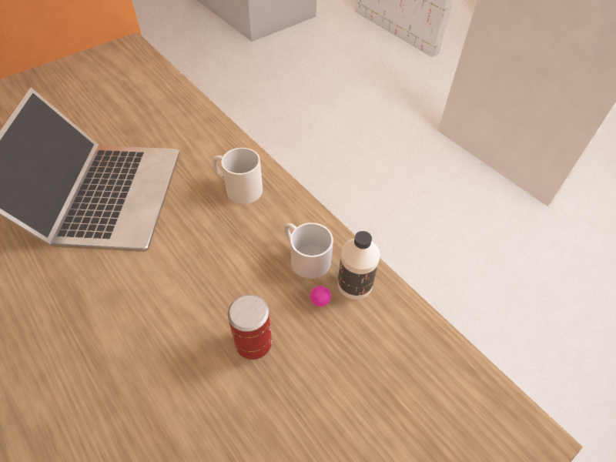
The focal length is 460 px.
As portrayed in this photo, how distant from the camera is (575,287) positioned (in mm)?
2028

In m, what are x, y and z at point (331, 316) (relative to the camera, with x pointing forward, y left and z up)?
(0.876, -0.044, -0.161)

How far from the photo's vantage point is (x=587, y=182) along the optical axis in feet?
7.95

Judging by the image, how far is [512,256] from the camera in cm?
212.4

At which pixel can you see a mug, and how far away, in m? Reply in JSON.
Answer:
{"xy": [241, 183], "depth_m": 0.992}

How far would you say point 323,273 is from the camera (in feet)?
3.04

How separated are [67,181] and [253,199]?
0.42m

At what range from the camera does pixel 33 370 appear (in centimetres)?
80.3

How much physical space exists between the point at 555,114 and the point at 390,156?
0.81 m

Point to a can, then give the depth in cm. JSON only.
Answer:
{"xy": [250, 326], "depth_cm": 72.7}

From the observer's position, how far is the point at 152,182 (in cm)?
106.5

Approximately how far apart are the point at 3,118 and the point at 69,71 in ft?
0.78

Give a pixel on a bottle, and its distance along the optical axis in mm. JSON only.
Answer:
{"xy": [358, 266], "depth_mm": 813}

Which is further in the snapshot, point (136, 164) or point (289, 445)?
point (136, 164)

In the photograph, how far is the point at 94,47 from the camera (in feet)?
4.68

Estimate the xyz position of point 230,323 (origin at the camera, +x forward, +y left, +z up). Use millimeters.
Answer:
(735, 123, -147)

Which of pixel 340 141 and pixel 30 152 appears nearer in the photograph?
pixel 30 152

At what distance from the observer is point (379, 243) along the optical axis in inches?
85.00

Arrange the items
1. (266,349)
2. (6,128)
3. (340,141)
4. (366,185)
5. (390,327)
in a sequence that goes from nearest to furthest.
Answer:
1. (266,349)
2. (390,327)
3. (6,128)
4. (366,185)
5. (340,141)

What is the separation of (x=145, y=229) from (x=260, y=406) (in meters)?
0.45
